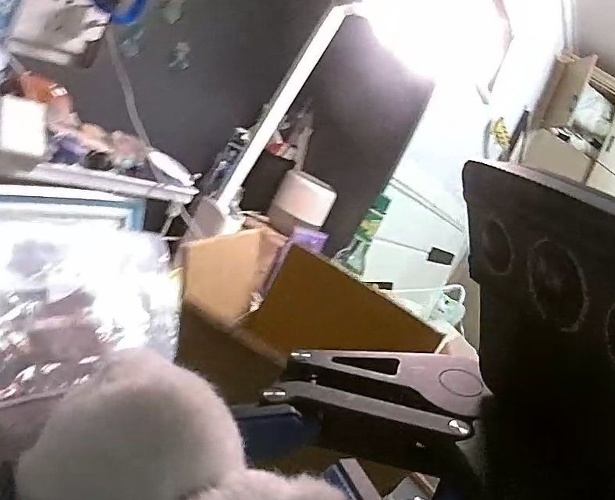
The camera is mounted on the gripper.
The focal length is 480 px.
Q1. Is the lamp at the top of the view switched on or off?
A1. Switched on

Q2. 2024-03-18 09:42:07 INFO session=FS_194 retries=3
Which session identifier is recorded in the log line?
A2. FS_194

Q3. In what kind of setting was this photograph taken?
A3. It was taken in a cluttered indoor room.

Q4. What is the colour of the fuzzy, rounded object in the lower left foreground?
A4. The fuzzy object is a pale greyish white.

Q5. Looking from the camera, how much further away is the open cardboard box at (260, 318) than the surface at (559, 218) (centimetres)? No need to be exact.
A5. Approx. 30cm.

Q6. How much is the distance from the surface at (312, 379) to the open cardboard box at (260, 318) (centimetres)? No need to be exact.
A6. Approx. 24cm.

